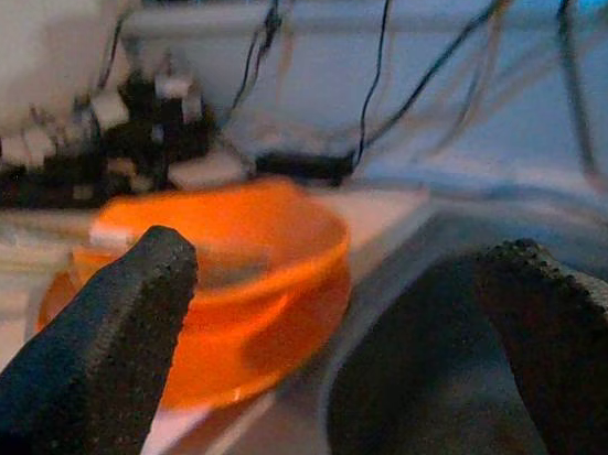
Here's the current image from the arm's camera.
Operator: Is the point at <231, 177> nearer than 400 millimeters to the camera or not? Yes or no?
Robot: no
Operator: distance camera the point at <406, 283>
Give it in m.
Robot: 0.370 meters
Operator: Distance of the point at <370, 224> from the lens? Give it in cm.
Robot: 47.8 centimeters
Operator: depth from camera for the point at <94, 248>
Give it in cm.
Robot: 30.5 centimeters
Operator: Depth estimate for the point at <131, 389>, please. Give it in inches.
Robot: 2.8 inches
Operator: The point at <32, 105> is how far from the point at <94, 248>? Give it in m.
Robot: 0.529 meters
